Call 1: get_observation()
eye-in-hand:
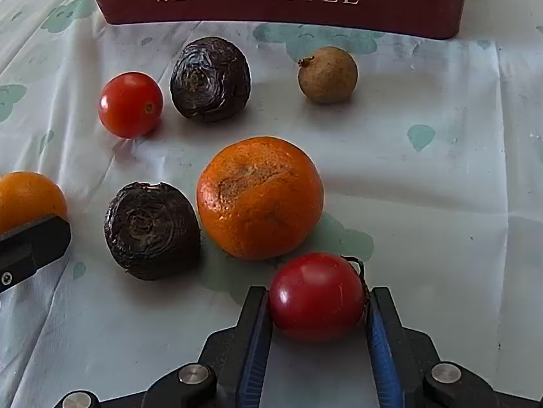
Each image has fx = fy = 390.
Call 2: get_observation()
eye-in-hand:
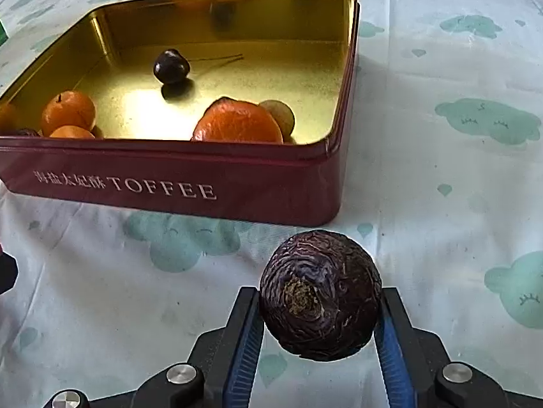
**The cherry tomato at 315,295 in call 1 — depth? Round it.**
4 inches

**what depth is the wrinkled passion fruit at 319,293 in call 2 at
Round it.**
4 inches

